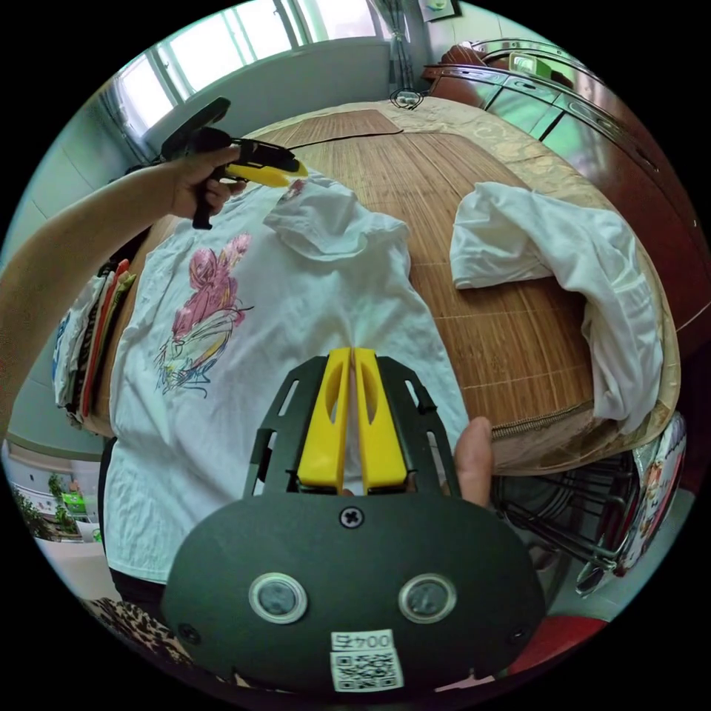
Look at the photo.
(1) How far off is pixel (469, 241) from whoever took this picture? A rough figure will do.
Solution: 18 centimeters.
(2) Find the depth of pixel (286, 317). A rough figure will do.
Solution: 20 centimeters.
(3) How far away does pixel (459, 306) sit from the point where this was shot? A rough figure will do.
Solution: 19 centimeters.
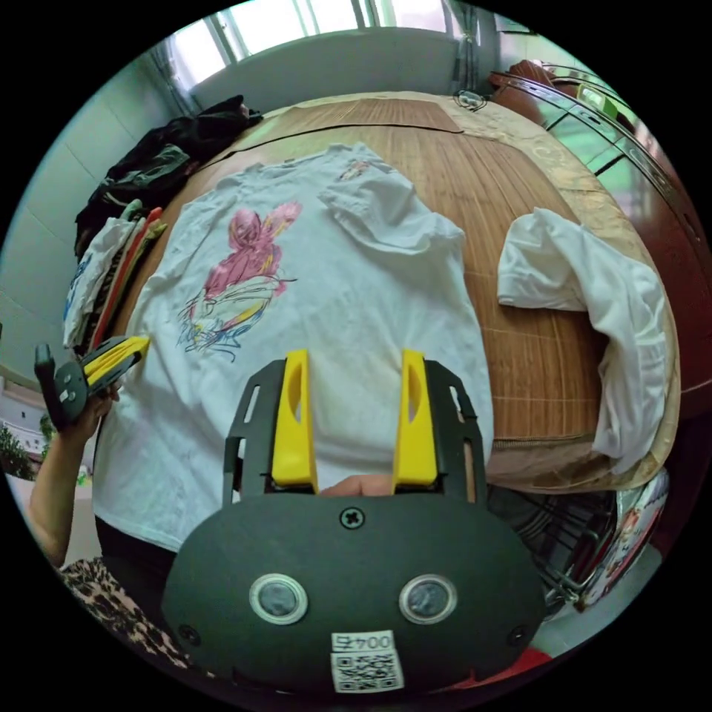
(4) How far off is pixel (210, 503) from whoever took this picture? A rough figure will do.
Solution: 17 centimeters.
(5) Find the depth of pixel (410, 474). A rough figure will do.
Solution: 6 centimeters.
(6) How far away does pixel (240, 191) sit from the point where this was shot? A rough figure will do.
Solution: 31 centimeters.
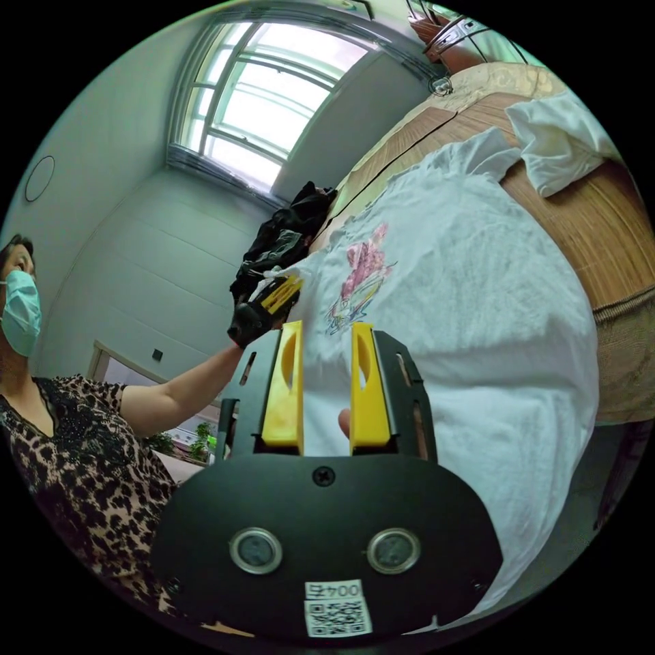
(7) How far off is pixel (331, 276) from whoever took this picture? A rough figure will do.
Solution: 51 centimeters.
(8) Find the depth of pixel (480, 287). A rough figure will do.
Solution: 13 centimeters.
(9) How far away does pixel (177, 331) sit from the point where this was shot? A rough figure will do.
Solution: 187 centimeters.
